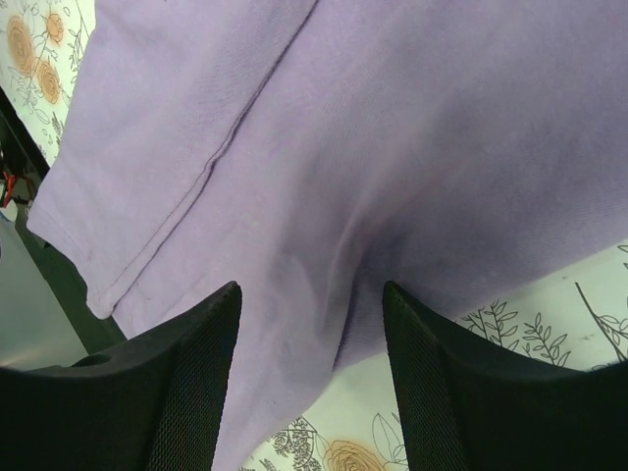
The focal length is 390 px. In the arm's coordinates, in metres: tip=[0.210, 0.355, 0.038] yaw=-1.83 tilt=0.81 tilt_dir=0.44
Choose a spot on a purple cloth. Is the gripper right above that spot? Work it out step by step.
Purple cloth: pixel (430, 146)
Going straight down, the gripper lands at: (333, 276)
Offset right in the picture ≈ 0.035 m
Offset up in the picture ≈ 0.054 m
Picture right, in the arm's axes = (cos(yaw), sin(yaw)) = (cos(-1.83), sin(-1.83)) = (-0.256, -0.967)
Picture up, in the arm's axes = (-sin(yaw), cos(yaw)) = (0.967, -0.256)
Move = offset right × picture right + offset up × picture up = 0.035 × (-0.256, -0.967) + 0.054 × (0.967, -0.256) = (0.043, -0.048) m
New position = tip + move = (0.210, 0.355) + (0.043, -0.048) = (0.253, 0.307) m
Distance to move = √(0.043² + (-0.048)²) = 0.064 m
Lined up (within 0.02 m)? 0.064 ≥ 0.02, so no
